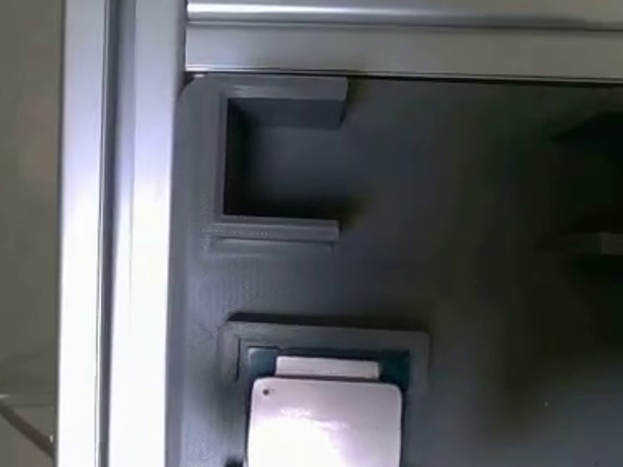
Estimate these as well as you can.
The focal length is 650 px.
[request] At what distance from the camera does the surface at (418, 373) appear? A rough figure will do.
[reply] 18 centimeters.
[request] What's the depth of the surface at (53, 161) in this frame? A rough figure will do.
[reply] 103 centimeters.
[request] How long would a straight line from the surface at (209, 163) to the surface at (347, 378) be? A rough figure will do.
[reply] 7 centimeters.
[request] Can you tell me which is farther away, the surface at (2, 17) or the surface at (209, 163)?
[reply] The surface at (2, 17).
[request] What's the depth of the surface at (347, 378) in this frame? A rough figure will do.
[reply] 18 centimeters.
